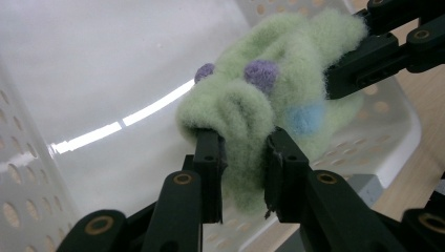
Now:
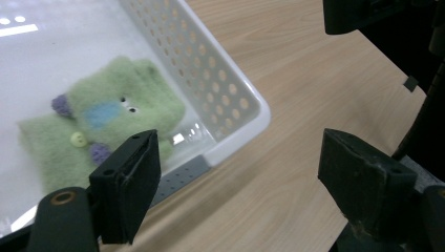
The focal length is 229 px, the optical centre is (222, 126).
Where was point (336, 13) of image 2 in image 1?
moved
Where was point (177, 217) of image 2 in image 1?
hidden
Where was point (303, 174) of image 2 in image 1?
hidden
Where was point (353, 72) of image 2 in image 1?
hidden
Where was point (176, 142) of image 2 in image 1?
hidden
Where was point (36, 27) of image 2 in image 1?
out of view
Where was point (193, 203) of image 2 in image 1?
hidden
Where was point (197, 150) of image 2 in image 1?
hidden
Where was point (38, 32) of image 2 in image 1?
out of view
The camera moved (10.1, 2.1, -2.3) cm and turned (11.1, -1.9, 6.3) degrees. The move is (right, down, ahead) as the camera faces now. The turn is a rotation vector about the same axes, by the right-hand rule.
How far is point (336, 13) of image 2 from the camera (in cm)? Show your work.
Match in image 1: it moved, so can't triangulate
Depth: about 12.8 cm
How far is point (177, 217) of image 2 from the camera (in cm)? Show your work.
Match in image 1: hidden, so can't triangulate
Depth: about 19.1 cm
